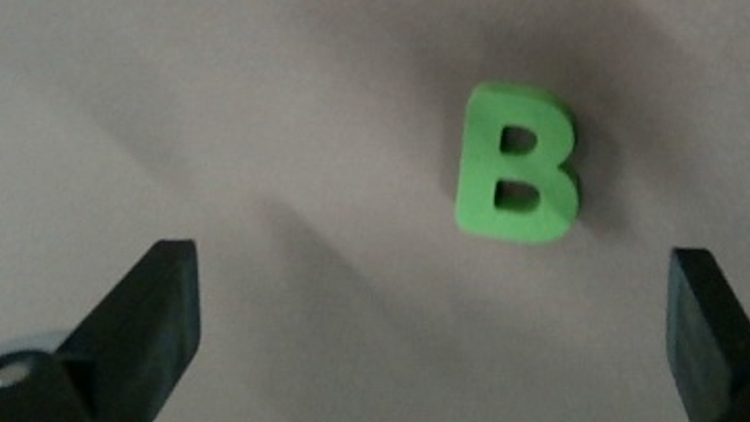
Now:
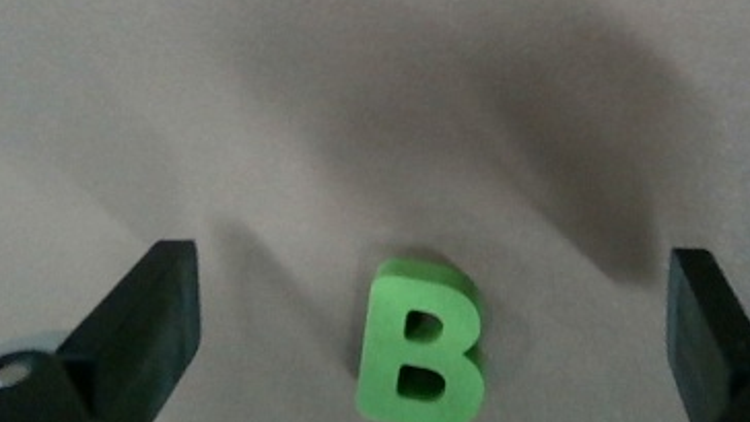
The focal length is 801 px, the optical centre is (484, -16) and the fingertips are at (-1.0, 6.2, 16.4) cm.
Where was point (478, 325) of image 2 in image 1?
[571, 138]
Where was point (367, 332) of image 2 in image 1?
[466, 147]
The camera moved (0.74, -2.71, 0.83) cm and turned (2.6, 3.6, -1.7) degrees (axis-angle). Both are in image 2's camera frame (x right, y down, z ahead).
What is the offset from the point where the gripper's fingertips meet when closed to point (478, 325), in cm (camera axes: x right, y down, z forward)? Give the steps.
Same point in image 1: (571, 138)
Lens distortion: small
Corrected for the turn = (571, 138) rotated by (-2.6, -3.6, 1.7) degrees = (516, 177)
Disparity in y = 177 − 325 = -148 px
Pixels from centre = 177 − (-16) = 193 px
Depth = (focal length × move down − pixels from centre × move ahead) / disparity = (801 × (-2.71) − 193 × 0.83) / (-148) = (-2170.71 − 160.19) / (-148) = -2330.9 / (-148) = 15.7 cm
Right of the camera = (x − centre x) × depth / focal length = (478 − 484) × 15.7 / 801 = -0.1 cm
Down from the camera = (y − centre y) × depth / focal length = (325 − (-16)) × 15.7 / 801 = 6.7 cm
From the fingertips = (right, down, depth) − fingertips = (-0.1, 6.7, 15.7) − (-1.0, 6.2, 16.4) = (0.9, 0.5, -0.7) cm
Would the fingertips close on that exact spot? yes
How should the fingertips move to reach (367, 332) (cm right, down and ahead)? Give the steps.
Same point in image 1: (466, 147)
Lens distortion: small
Corrected for the turn = (466, 147) rotated by (-2.6, -3.6, 1.7) degrees = (410, 185)
Disparity in y = 185 − 332 = -147 px
Pixels from centre = 185 − (-16) = 201 px
Depth = (focal length × move down − pixels from centre × move ahead) / disparity = (801 × (-2.71) − 201 × 0.83) / (-147) = (-2170.71 − 166.83) / (-147) = -2337.54 / (-147) = 15.9 cm
Right of the camera = (x − centre x) × depth / focal length = (367 − 484) × 15.9 / 801 = -2.3 cm
Down from the camera = (y − centre y) × depth / focal length = (332 − (-16)) × 15.9 / 801 = 6.9 cm
From the fingertips = (right, down, depth) − fingertips = (-2.3, 6.9, 15.9) − (-1.0, 6.2, 16.4) = (-1.3, 0.7, -0.5) cm
Would the fingertips close on that exact spot? yes
